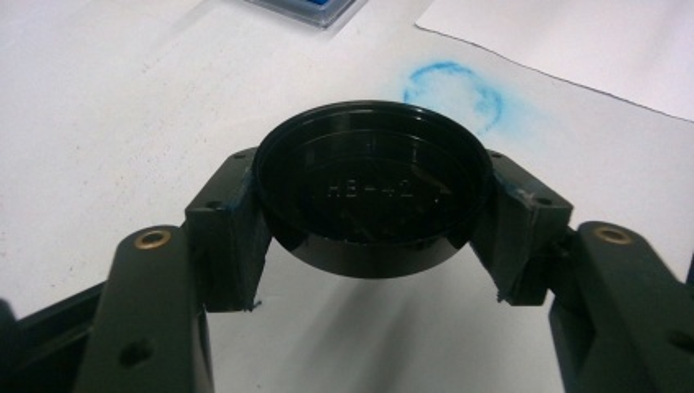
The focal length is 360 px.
ok so the round black cap at [372, 192] and the point at [72, 46], which one is further away from the camera in this shot point at [72, 46]
How distant is the point at [596, 207] from the round black cap at [372, 192] (mm)? Roughly is fine. Leave out the unit. 96
Depth check: is the point at [475, 264] in front of the point at [337, 187] from the camera's point of view? Reply YES or NO. NO
